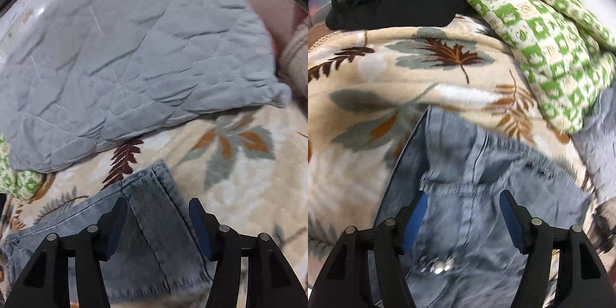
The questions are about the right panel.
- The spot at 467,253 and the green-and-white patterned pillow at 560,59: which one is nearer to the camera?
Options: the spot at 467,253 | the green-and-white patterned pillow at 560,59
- the spot at 467,253
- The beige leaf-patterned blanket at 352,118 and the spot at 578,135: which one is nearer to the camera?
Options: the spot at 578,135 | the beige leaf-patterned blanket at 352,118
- the beige leaf-patterned blanket at 352,118
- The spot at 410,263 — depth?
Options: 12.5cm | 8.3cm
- 12.5cm
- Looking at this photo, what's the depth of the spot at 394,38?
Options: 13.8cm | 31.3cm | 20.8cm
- 13.8cm
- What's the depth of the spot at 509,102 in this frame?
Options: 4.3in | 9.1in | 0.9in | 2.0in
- 9.1in
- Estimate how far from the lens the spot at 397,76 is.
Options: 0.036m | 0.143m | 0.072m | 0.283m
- 0.143m
